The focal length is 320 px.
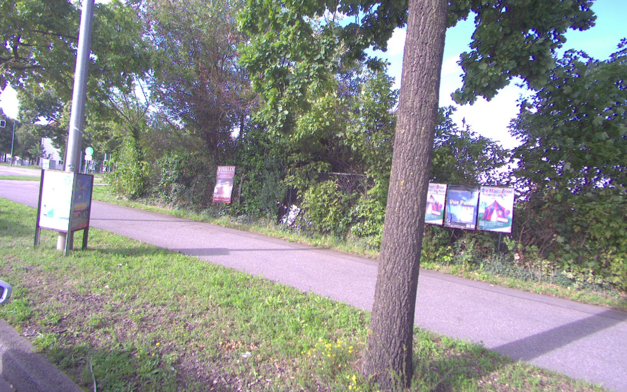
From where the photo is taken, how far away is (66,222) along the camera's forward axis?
4900mm

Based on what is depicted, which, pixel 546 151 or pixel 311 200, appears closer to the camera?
pixel 546 151

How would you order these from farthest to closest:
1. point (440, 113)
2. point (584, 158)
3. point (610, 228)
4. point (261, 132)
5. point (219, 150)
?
point (219, 150)
point (261, 132)
point (584, 158)
point (610, 228)
point (440, 113)

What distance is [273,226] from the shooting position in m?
9.34

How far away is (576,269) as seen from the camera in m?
5.80

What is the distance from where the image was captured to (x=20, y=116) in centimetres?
2655

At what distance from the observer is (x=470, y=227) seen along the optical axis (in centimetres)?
668

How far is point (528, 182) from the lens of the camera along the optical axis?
667 centimetres

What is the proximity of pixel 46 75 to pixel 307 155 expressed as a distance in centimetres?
776

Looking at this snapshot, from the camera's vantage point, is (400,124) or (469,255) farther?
(469,255)

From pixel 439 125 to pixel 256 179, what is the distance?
327 inches

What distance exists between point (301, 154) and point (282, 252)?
14.1ft

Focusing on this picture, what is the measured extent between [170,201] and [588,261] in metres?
12.1

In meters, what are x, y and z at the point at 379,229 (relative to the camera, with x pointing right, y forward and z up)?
(1.54, 7.62, -0.57)

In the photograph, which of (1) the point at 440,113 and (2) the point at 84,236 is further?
(2) the point at 84,236

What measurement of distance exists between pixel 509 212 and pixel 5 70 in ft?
37.3

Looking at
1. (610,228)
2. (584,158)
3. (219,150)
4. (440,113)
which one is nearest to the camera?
(440,113)

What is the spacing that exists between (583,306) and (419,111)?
511cm

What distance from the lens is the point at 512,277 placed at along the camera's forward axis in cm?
618

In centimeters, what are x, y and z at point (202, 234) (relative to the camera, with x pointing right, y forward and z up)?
(-284, 817, -73)

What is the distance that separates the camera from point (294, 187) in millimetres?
9533

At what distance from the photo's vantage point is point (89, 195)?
5.41m

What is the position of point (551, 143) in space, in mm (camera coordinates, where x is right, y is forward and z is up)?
(4763, 6499, 1179)
